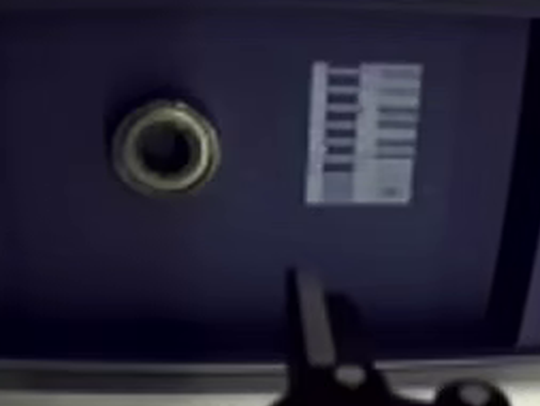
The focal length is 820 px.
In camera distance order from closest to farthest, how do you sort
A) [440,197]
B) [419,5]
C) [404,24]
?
[419,5], [404,24], [440,197]

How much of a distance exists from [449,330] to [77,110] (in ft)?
0.521

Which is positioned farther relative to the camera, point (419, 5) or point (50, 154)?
point (50, 154)

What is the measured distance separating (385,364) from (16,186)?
0.478 ft

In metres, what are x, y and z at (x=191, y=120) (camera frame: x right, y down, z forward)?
(-0.025, -0.026, 0.254)

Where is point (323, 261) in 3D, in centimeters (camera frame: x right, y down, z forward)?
(1.9, 2.1, 29.1)

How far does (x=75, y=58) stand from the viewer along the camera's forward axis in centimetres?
25.5

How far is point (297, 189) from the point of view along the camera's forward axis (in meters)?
0.278

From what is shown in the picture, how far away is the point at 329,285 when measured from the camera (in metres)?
0.295

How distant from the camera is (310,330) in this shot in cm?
14.0

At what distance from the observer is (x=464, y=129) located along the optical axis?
0.887ft

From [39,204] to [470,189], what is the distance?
150mm

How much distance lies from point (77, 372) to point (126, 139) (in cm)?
11.3

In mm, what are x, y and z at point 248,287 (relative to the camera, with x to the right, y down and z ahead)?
(-8, 30, 293)

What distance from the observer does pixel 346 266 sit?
292mm

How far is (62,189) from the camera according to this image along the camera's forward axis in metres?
0.274

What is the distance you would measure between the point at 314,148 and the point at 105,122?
0.069 m

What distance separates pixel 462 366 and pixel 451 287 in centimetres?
4.3

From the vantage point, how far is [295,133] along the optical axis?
26.9 centimetres

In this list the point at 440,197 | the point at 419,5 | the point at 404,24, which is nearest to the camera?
the point at 419,5

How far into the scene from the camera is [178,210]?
0.280 m

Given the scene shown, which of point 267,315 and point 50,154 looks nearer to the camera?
point 50,154
